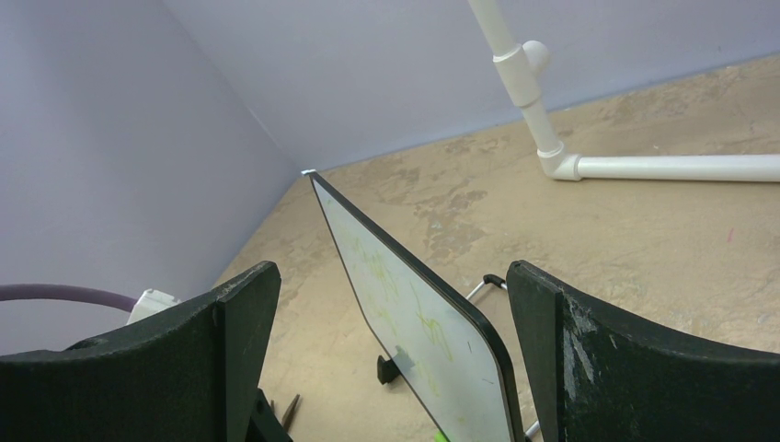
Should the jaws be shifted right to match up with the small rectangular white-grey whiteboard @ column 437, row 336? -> Yes.
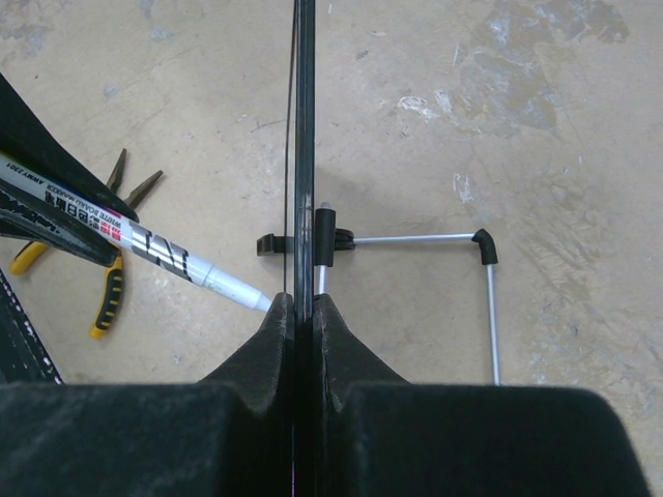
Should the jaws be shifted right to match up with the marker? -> No.
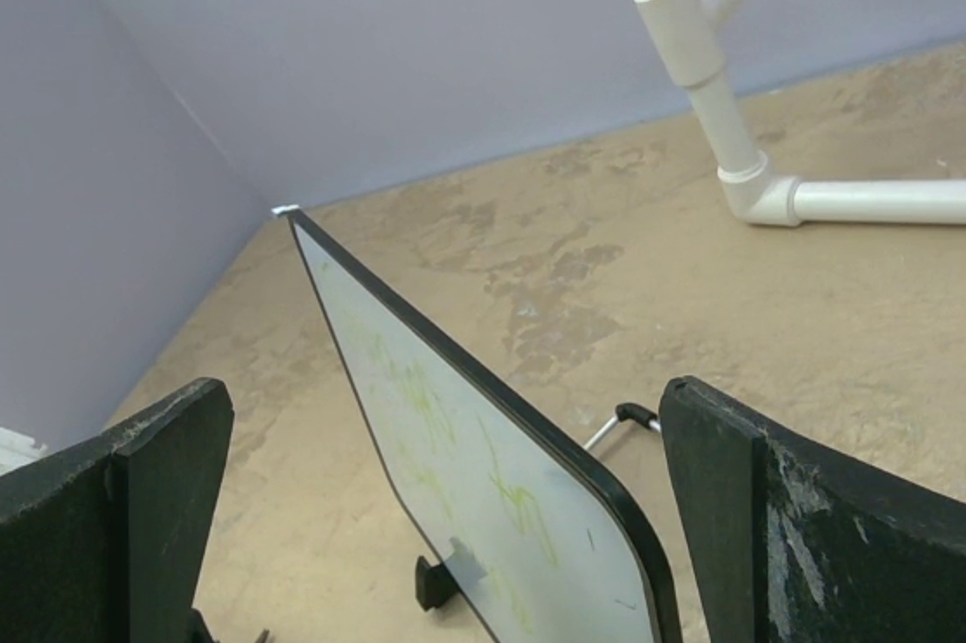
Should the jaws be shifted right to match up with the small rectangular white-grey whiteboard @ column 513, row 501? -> Yes.
